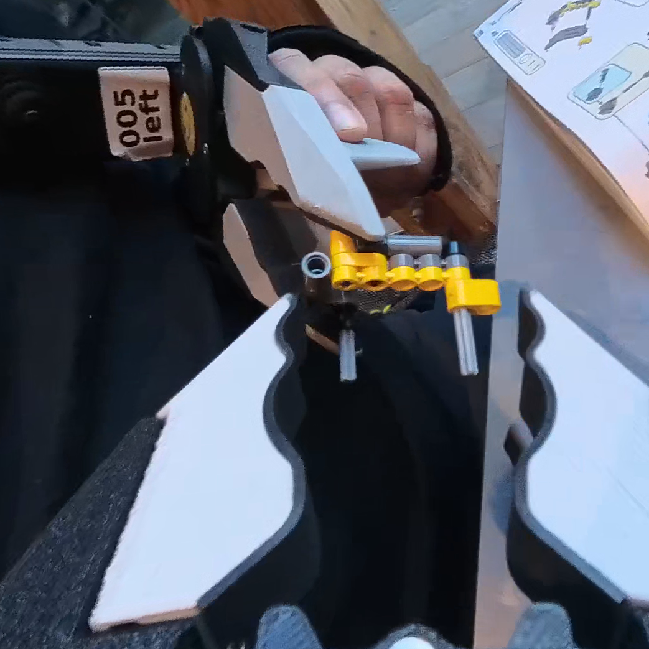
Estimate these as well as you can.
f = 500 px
* **the assembly located at <401, 274> depth (from camera):** 5.4 inches
* **the table located at <562, 267> depth estimate:** 7.0 inches
* **the spot at <90, 540> depth estimate:** 2.9 inches
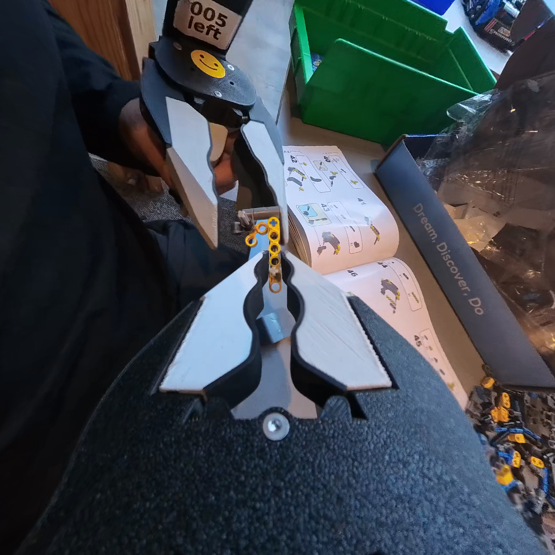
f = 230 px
* **the small yellow-and-grey plastic brick assembly located at <271, 240> depth (from camera):** 5.6 inches
* **the spot at <443, 342> depth estimate:** 10.6 inches
* **the spot at <348, 50> depth estimate:** 10.1 inches
